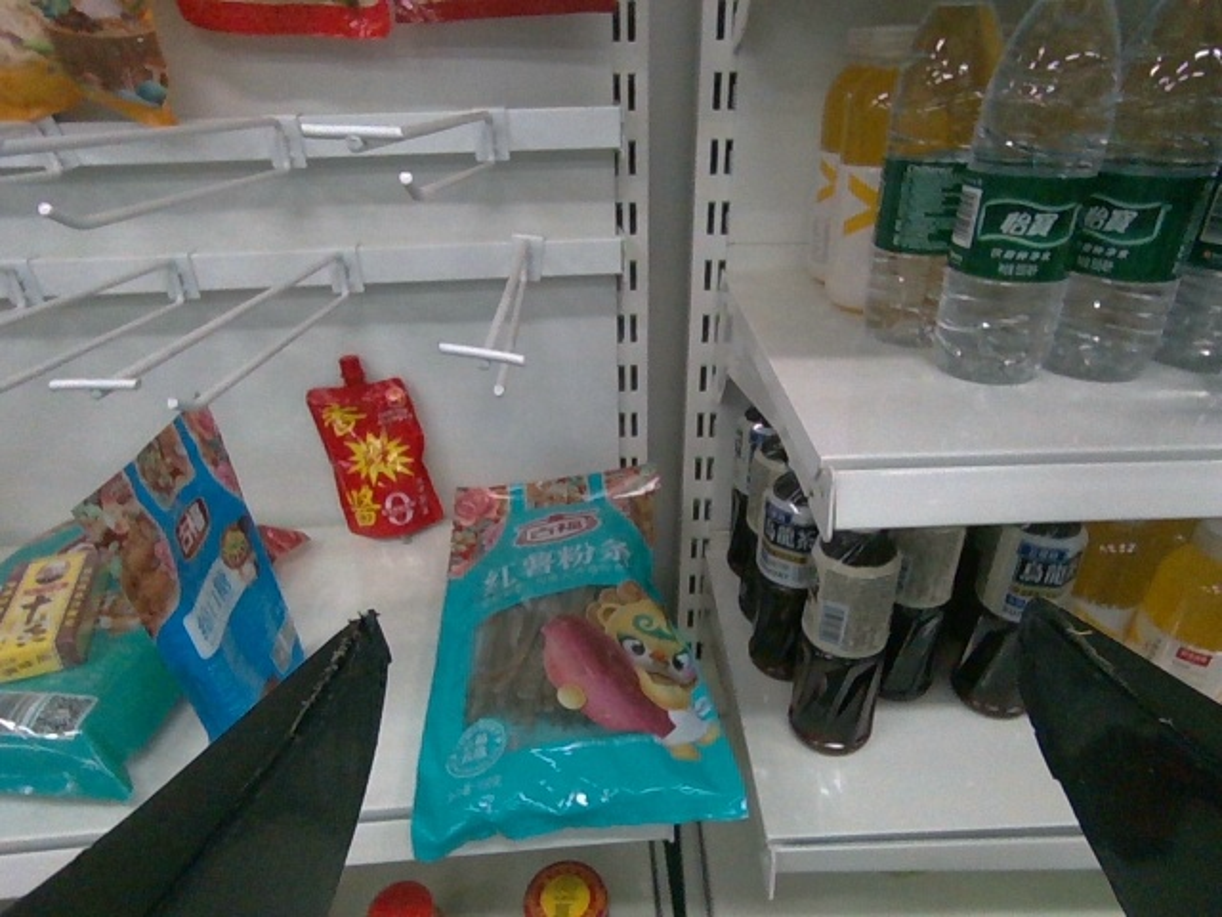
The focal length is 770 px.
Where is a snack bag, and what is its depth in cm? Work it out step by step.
Location: (367, 421)
Edges: (344, 356), (404, 535)
Span in the image = sqrt((404 - 344)^2 + (535 - 356)^2) = 189 px
True span: about 18.0 cm
Distance from the camera = focal length * true span / span in the image = 770 * 18.0 / 189 = 73.3 cm
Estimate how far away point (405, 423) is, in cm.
71.3
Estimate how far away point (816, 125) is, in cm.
62.2
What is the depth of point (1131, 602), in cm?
57.3
